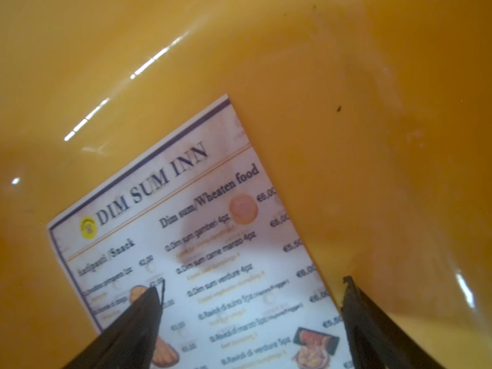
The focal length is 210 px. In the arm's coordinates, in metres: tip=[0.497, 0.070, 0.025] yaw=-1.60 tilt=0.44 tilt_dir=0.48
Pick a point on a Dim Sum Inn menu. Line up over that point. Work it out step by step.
Dim Sum Inn menu: pixel (186, 220)
Spot straight below the gripper: (254, 289)
Error right in the picture ≈ -0.035 m
Error up in the picture ≈ 0.029 m
Picture right, in the arm's axes = (cos(yaw), sin(yaw)) = (cos(-1.60), sin(-1.60)) = (-0.029, -1.000)
Picture up, in the arm's axes = (-sin(yaw), cos(yaw)) = (1.000, -0.029)
Move = error right · picture right + error up · picture up = -0.035 · (-0.029, -1.000) + 0.029 · (1.000, -0.029) = (0.030, 0.034) m
Goal = tip + move = (0.497, 0.070) + (0.030, 0.034) = (0.527, 0.104) m
Distance to move = √(0.030² + 0.034²) = 0.045 m
Lined up to begin with (within 0.02 m)? 0.045 ≥ 0.02, so no
